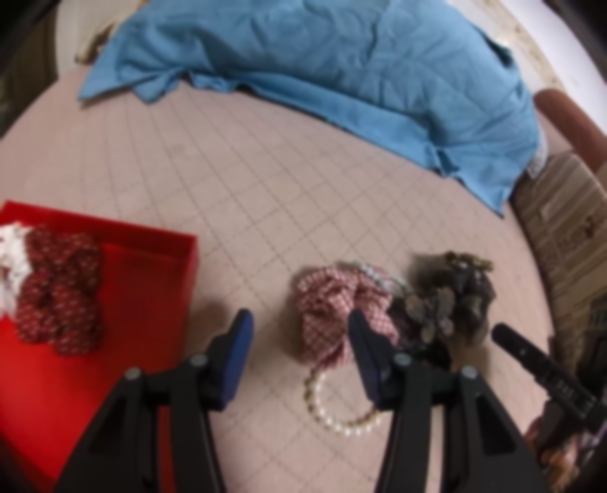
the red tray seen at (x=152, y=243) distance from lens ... 137 mm
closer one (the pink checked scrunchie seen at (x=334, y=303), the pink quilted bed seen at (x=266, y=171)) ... the pink checked scrunchie
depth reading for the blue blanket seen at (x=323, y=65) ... 277 mm
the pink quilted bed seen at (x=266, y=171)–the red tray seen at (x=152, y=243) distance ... 136 mm
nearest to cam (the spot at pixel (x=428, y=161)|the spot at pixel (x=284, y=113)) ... the spot at pixel (x=284, y=113)
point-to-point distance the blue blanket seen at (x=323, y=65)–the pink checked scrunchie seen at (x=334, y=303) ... 357 mm
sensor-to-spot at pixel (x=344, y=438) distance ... 128 mm
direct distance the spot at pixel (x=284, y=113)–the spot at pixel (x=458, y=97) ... 325 mm
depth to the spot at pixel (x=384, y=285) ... 171 mm
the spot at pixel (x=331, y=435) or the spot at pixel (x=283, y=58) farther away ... the spot at pixel (x=283, y=58)
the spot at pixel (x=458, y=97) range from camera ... 282 mm
